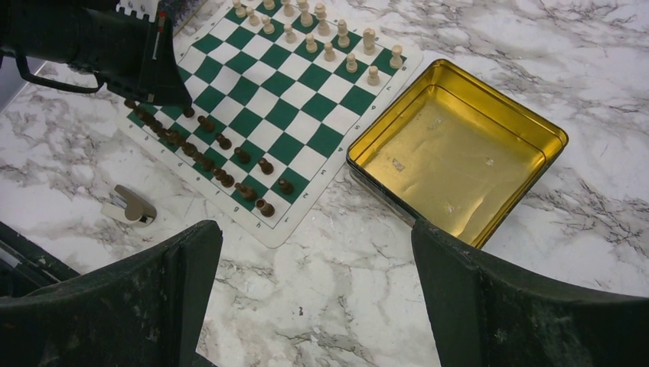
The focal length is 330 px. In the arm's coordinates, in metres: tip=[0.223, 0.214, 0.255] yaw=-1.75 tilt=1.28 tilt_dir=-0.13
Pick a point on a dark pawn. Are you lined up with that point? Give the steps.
Dark pawn: pixel (285, 185)
Where the gripper would land, going straight down: (353, 286)
Gap right in the picture ≈ -0.076 m
Gap up in the picture ≈ 0.114 m
Picture right, in the arm's axes = (cos(yaw), sin(yaw)) = (cos(-1.75), sin(-1.75)) = (-0.178, -0.984)
Picture up, in the arm's axes = (-sin(yaw), cos(yaw)) = (0.984, -0.178)
Move = gap right × picture right + gap up × picture up = -0.076 × (-0.178, -0.984) + 0.114 × (0.984, -0.178) = (0.126, 0.054) m
Target = tip + move = (0.223, 0.214) + (0.126, 0.054) = (0.349, 0.268) m
Distance to move = √(0.126² + 0.054²) = 0.137 m
Lined up (within 0.02 m)? 0.137 ≥ 0.02, so no
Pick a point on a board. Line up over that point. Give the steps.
Board: pixel (291, 107)
Where the gripper would land, going straight down: (353, 286)
Gap right in the picture ≈ -0.075 m
Gap up in the picture ≈ 0.236 m
Picture right, in the arm's axes = (cos(yaw), sin(yaw)) = (cos(-1.75), sin(-1.75)) = (-0.178, -0.984)
Picture up, in the arm's axes = (-sin(yaw), cos(yaw)) = (0.984, -0.178)
Move = gap right × picture right + gap up × picture up = -0.075 × (-0.178, -0.984) + 0.236 × (0.984, -0.178) = (0.246, 0.032) m
Target = tip + move = (0.223, 0.214) + (0.246, 0.032) = (0.469, 0.246) m
Distance to move = √(0.246² + 0.032²) = 0.248 m
Lined up before moving (within 0.02 m)? 0.248 ≥ 0.02, so no
